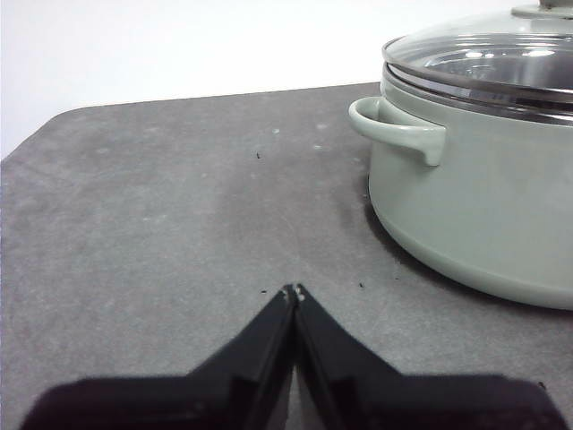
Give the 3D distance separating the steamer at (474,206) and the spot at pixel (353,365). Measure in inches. about 7.3 in
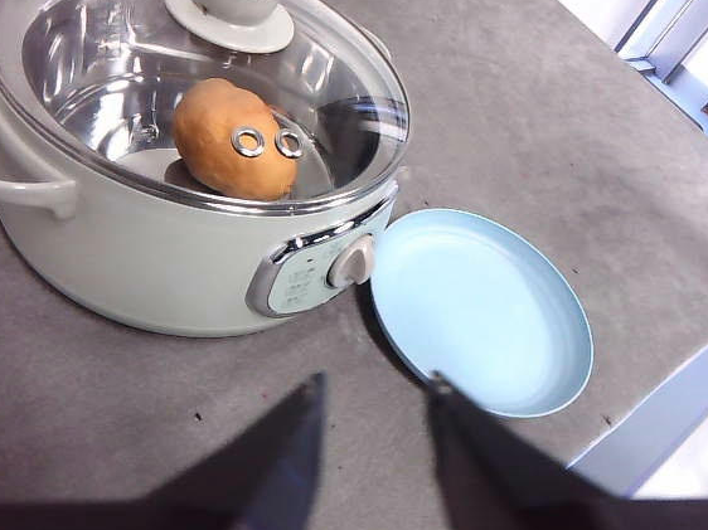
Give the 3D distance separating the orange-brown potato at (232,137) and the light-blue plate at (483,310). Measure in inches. about 9.7 in
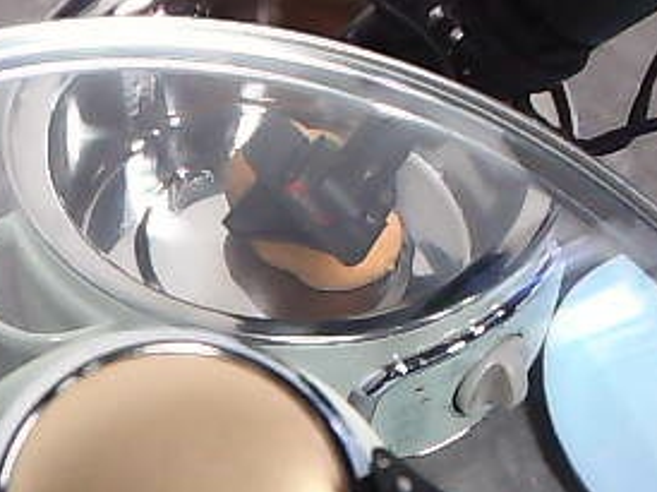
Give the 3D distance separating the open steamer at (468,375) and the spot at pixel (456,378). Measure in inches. about 0.2 in
